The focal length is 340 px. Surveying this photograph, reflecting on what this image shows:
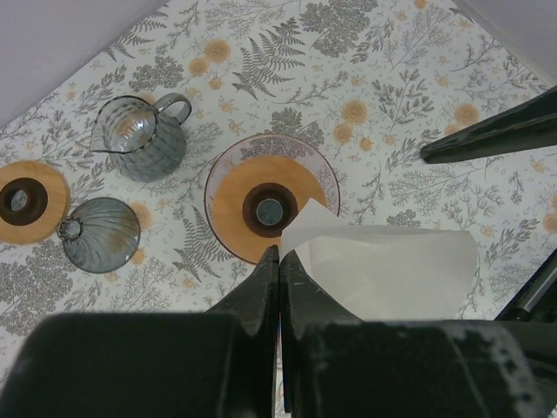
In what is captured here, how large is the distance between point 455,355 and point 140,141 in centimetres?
54.2

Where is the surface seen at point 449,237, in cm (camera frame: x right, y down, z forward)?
(8.0, 1.3, 16.4)

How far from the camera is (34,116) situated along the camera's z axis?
50.9 cm

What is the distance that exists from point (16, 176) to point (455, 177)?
0.649 meters

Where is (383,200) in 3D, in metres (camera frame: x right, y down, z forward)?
(0.150, -0.014, 0.513)

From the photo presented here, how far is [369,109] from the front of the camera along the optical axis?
53.6 cm

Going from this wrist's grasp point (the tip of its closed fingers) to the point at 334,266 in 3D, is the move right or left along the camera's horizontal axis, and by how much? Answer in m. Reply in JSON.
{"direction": "right", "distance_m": 0.025}

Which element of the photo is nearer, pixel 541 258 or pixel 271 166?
pixel 271 166

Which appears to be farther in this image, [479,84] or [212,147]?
[479,84]

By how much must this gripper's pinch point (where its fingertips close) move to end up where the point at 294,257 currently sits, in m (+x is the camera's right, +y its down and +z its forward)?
(0.006, -0.002, -0.020)

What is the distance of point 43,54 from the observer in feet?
1.551

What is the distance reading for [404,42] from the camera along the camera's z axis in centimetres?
55.8

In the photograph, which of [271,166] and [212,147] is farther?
[212,147]

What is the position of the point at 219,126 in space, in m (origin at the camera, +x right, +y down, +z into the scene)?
(-0.098, -0.127, 0.519)

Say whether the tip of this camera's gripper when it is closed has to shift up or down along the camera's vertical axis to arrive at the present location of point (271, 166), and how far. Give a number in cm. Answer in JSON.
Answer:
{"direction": "up", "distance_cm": 6.6}

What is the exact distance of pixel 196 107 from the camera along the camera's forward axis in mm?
523

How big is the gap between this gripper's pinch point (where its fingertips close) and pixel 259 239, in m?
0.206

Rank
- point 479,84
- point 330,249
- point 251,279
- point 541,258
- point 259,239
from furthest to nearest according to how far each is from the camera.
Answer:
1. point 479,84
2. point 541,258
3. point 259,239
4. point 330,249
5. point 251,279

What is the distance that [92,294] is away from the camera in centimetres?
47.2

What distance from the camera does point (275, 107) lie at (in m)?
0.529

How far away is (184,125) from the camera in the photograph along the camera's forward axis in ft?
1.698

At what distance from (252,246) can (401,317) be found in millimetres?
204

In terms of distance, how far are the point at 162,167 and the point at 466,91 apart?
1.612 feet

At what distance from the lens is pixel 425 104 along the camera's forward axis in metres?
0.542

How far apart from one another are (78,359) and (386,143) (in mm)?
541

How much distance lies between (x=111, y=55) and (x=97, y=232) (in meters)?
0.278

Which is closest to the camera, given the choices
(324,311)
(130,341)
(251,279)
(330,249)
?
(130,341)
